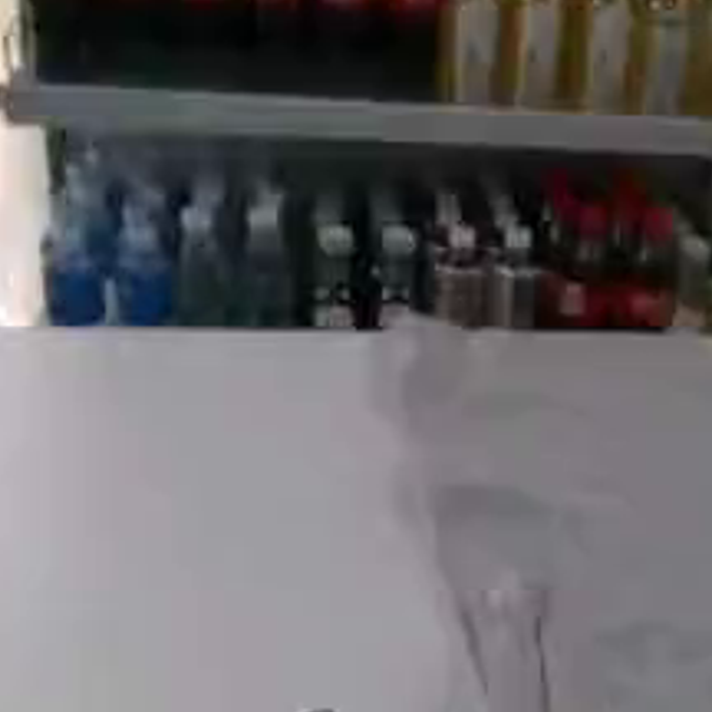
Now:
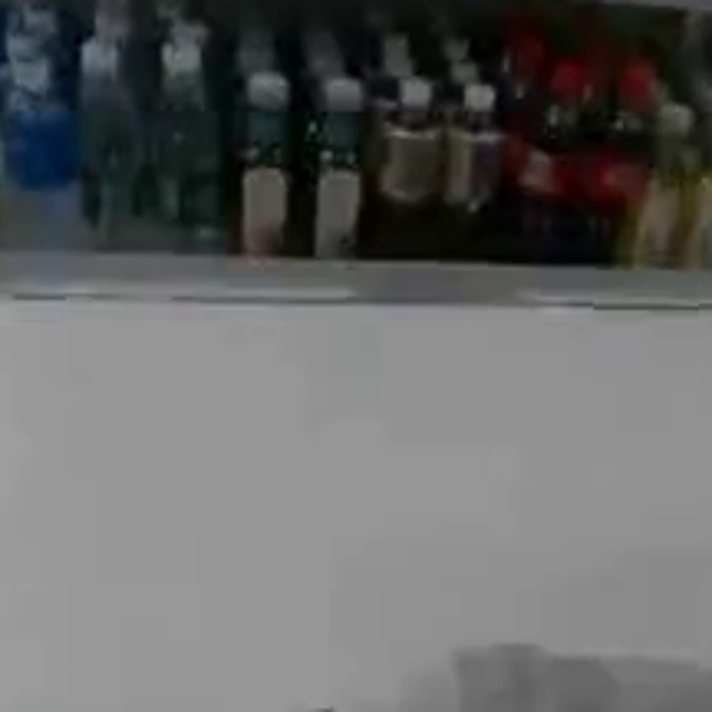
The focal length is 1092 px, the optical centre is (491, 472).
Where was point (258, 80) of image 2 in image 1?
[328, 232]
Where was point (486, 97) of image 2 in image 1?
[523, 237]
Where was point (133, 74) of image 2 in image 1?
[224, 232]
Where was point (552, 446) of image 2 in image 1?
[457, 413]
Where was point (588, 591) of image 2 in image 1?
[460, 491]
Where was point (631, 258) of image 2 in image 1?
hidden
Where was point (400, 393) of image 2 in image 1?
[352, 383]
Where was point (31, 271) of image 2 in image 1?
hidden
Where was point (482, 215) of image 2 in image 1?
hidden
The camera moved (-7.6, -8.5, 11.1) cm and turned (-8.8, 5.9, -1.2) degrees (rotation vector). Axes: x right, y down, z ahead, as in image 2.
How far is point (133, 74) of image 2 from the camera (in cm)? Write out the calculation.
In image 1: (224, 232)
Lens distortion: small
Corrected for the turn = (224, 232) rotated by (8.8, -5.9, 1.2) degrees = (92, 30)
Disparity in y = 30 - 74 = -44 px
Pixels from centre = 30 - 472 = -442 px
Depth = (focal length · move down - pixels from centre · move ahead) / disparity = (1092 · (-8.5) - (-442) · 11.1) / (-44) = (-9282 - (-4906.2)) / (-44) = -4375.8 / (-44) = 99.5 cm
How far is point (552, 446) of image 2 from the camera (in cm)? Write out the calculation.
In image 1: (457, 413)
Lens distortion: small
Corrected for the turn = (457, 413) rotated by (8.8, -5.9, 1.2) degrees = (345, 239)
Disparity in x = 345 - 552 = -207 px
Pixels from centre = 345 - 491 = -146 px
Depth = (focal length · move right - pixels from centre · move ahead) / disparity = (1092 · (-7.6) - (-146) · 11.1) / (-207) = (-8299.2 - (-1620.6)) / (-207) = -6678.6 / (-207) = 32.3 cm
